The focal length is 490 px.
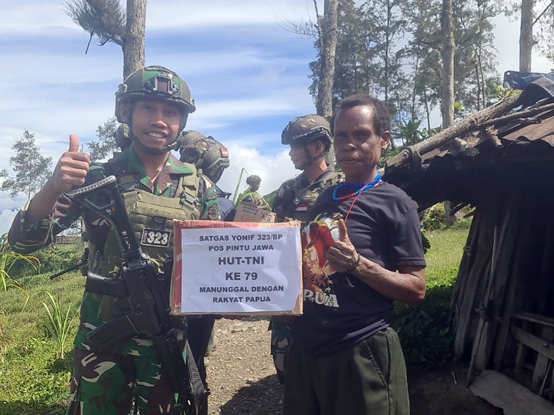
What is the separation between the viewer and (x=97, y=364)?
8.17 ft

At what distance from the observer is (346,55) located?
30.7 m

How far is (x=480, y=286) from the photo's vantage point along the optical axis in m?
4.90

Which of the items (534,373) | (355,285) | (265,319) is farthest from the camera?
(265,319)

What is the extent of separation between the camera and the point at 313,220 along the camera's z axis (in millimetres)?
2223

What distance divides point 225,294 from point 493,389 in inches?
125

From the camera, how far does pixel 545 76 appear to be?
3.97m

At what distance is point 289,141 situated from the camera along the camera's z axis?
4.36 metres

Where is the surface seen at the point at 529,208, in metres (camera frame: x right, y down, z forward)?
(2.39, 0.01, 4.53)

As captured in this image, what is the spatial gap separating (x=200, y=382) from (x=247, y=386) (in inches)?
119

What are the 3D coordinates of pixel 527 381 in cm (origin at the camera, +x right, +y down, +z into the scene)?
(216, 150, 417)

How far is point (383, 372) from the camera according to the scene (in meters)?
2.00

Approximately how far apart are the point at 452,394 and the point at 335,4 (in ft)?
29.4

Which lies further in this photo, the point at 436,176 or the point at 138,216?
the point at 436,176

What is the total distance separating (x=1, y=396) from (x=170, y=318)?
351cm

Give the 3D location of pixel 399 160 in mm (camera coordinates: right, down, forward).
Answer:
(953, -367, 3752)

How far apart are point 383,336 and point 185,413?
3.97 ft

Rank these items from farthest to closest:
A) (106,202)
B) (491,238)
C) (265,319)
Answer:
(265,319) > (491,238) > (106,202)

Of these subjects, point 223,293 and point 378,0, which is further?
point 378,0

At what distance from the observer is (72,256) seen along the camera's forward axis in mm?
15378

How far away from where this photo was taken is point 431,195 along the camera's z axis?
5.04 m

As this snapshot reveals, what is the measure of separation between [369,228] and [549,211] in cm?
345

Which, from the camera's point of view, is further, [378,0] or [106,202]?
[378,0]
